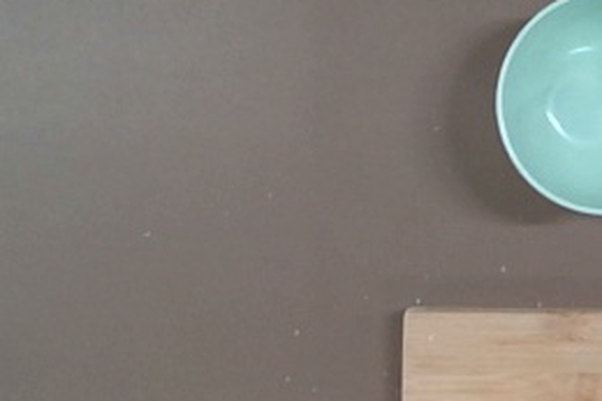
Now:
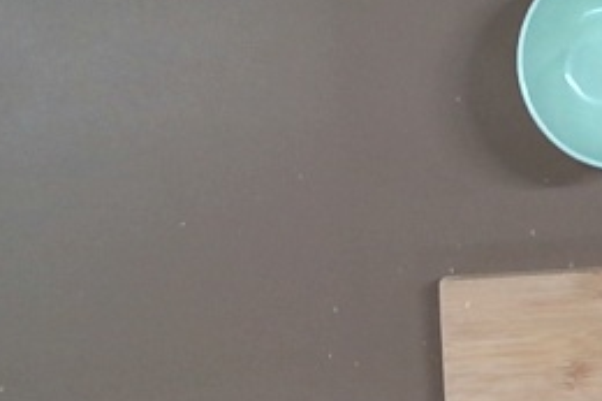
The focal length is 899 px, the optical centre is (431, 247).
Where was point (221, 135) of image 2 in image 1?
[192, 147]
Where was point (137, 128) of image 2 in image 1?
[107, 134]
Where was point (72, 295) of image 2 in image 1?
[29, 299]
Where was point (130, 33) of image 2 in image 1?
[107, 37]
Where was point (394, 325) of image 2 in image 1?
[356, 353]
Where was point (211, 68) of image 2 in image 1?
[187, 78]
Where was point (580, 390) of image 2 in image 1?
out of view
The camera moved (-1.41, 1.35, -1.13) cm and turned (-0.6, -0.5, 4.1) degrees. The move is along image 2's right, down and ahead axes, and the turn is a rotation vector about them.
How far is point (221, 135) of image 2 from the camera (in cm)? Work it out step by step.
In image 1: (192, 147)
Lens distortion: small
Without the rotation = (192, 147) rotated by (0.6, 0.5, -4.1) degrees = (193, 155)
Parallax in x = 193 - 221 = -28 px
Pixels from centre = 193 - 431 = -238 px
Depth = (focal length * move right - pixels from centre * move ahead) / parallax = (899 * (-1.41) - (-238) * (-1.13)) / (-28) = (-1267.59 - 268.94) / (-28) = -1536.53 / (-28) = 54.9 cm
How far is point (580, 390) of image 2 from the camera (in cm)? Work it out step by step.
In image 1: out of view, so can't triangulate
Estimated depth ~ 54.8 cm
